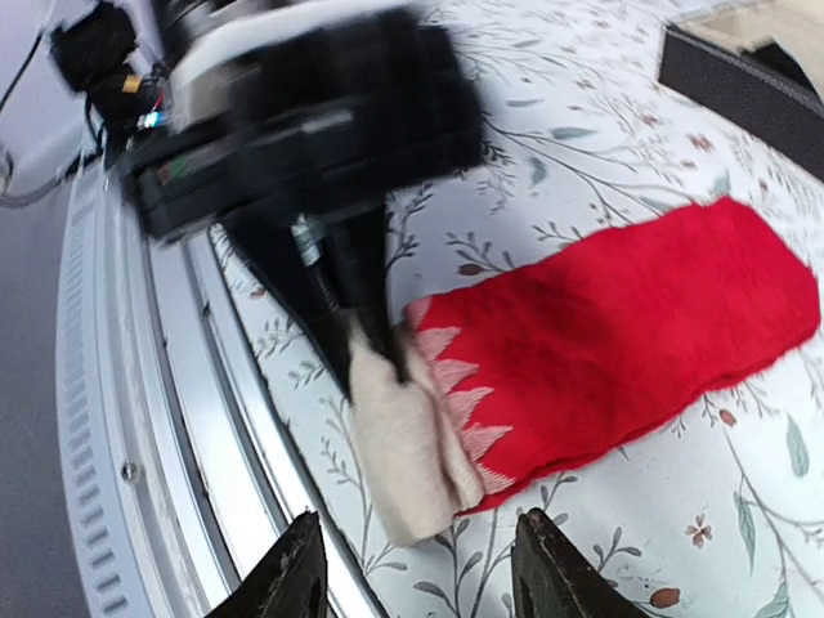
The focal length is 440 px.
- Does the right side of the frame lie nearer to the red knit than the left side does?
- yes
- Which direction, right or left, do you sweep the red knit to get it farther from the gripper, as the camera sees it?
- right
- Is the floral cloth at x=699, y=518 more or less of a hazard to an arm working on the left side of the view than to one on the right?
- less
